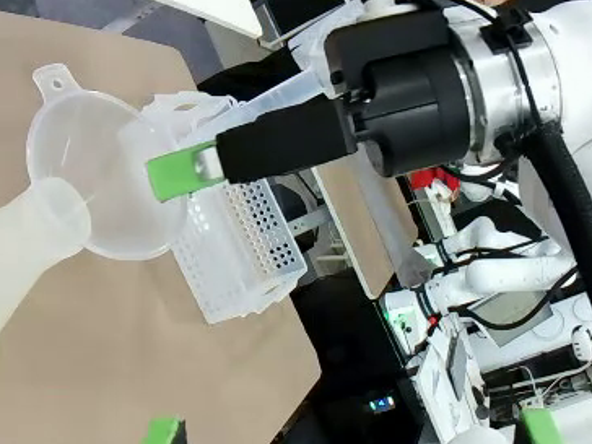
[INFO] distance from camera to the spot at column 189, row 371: 25.1 inches.
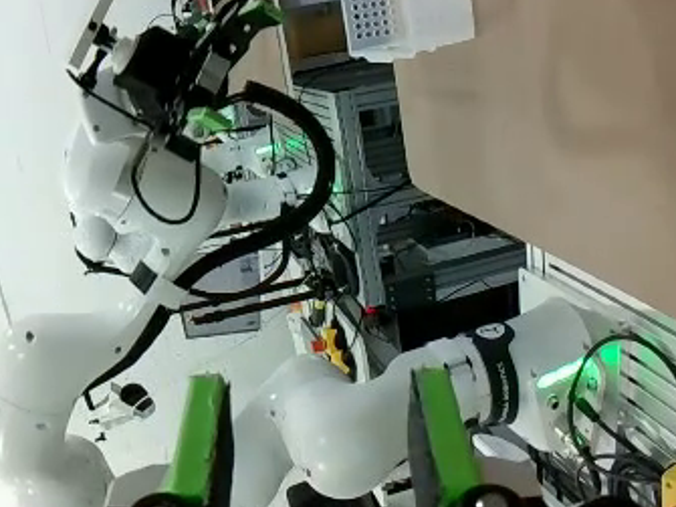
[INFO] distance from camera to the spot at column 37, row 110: 164.8 inches.
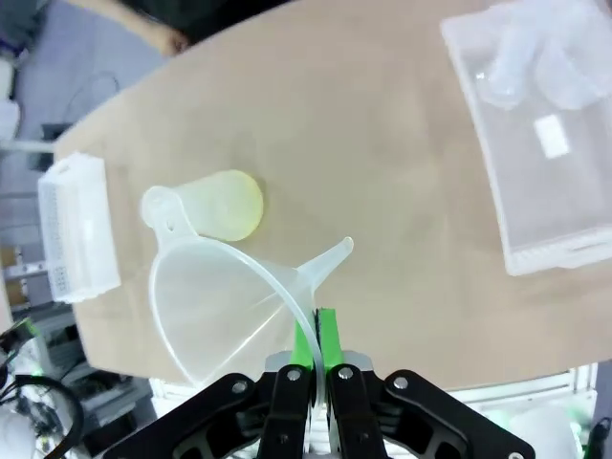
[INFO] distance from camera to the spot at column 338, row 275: 17.9 inches.
